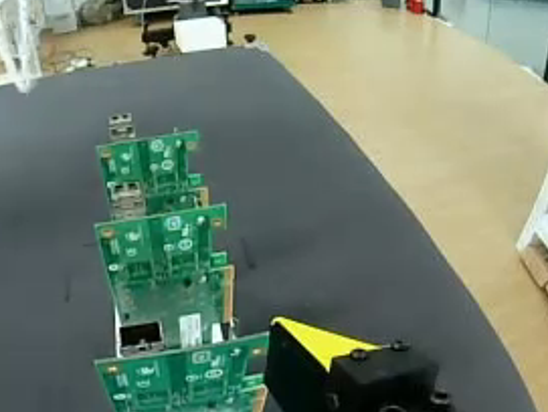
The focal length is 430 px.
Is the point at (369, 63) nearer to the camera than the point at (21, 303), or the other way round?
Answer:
The point at (21, 303).
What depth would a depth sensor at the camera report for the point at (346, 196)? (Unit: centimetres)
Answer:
45.4 centimetres.
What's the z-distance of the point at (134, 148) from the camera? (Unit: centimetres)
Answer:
25.2 centimetres.
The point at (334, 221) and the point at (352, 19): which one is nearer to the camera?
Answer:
The point at (334, 221).
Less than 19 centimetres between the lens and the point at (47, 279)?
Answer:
No.
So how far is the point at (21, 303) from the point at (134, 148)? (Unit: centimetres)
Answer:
18.7 centimetres.
